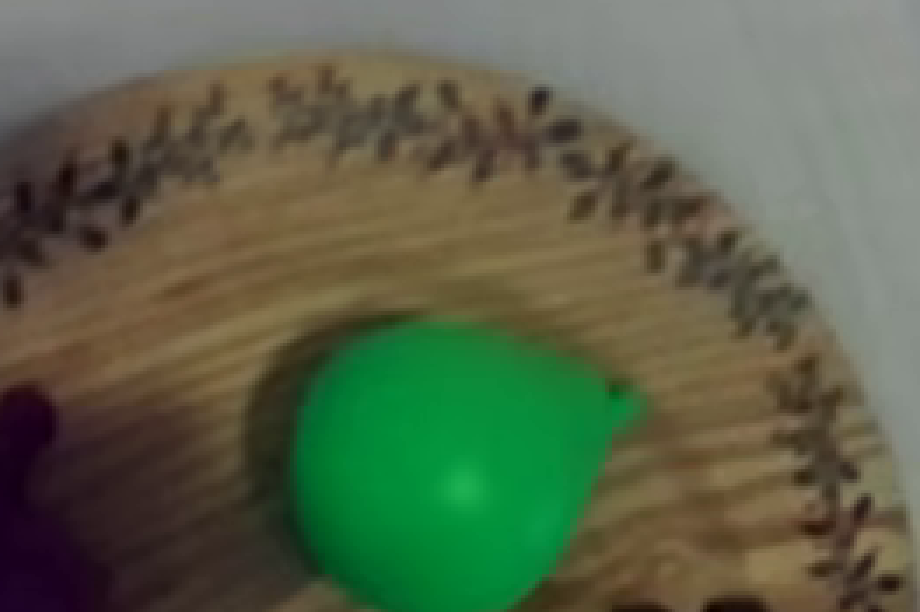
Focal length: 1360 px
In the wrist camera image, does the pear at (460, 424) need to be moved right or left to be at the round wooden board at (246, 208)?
left
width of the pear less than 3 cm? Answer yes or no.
No.
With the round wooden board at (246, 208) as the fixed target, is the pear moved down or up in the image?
up
